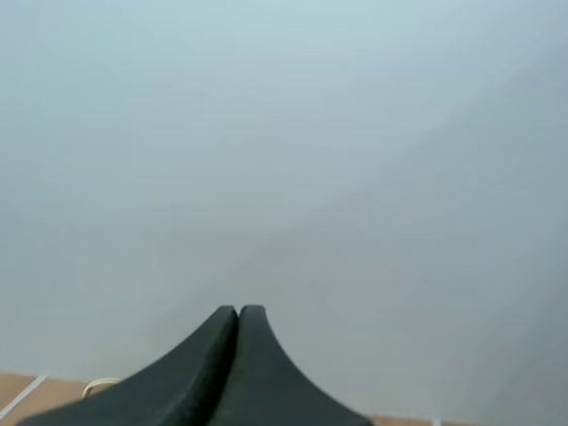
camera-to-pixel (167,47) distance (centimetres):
36.5
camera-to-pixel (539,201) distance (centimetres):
36.9
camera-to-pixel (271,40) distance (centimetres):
33.9
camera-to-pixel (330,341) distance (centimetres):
45.7
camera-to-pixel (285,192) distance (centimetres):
39.5
